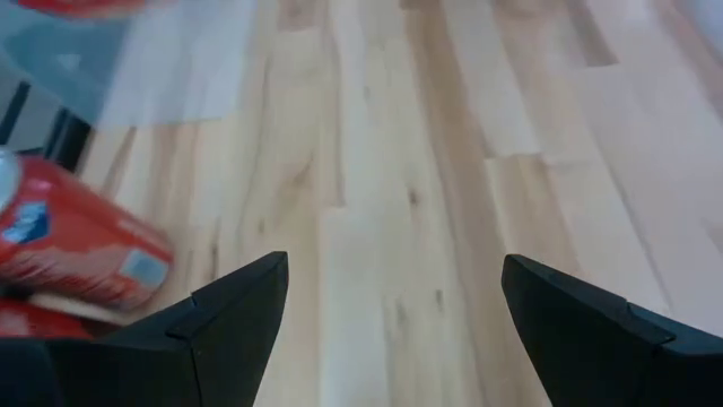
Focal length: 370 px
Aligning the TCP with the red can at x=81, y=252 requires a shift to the left.
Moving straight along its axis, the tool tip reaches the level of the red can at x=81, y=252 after 8.1 centimetres.
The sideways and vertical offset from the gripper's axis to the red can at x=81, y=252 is 16.6 centimetres to the left and 3.6 centimetres down.
